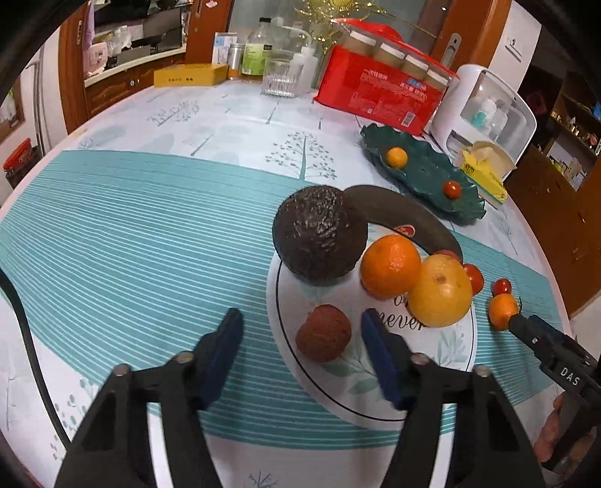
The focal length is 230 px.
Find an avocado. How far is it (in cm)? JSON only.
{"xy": [319, 235], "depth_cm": 12.4}
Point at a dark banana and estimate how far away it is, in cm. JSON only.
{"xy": [406, 222], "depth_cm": 19.9}
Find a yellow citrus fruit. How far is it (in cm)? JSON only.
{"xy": [440, 291], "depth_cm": 13.2}
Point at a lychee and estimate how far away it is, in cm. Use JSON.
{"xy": [324, 333], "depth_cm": 11.4}
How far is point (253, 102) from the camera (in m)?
0.366
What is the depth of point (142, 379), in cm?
6.1
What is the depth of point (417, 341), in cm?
15.1
